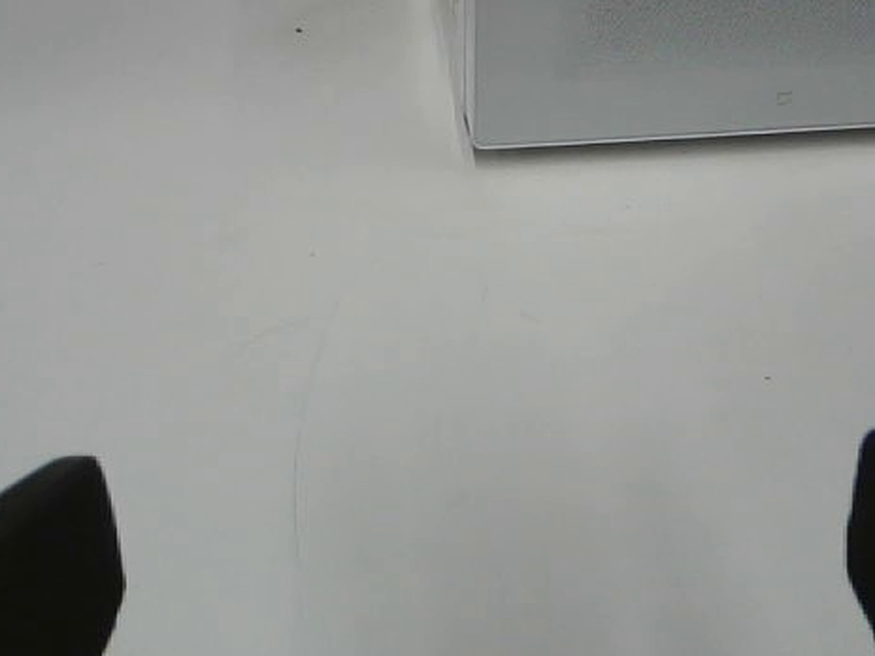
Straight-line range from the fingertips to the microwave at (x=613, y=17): 42 cm.
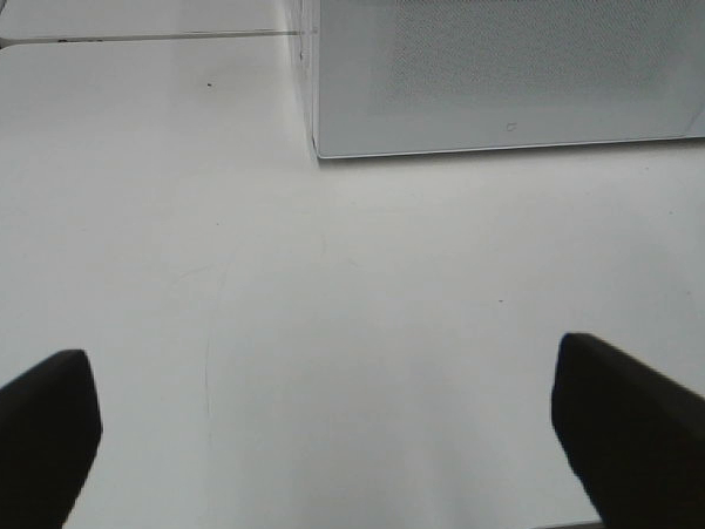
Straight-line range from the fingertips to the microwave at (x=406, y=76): 42 cm.
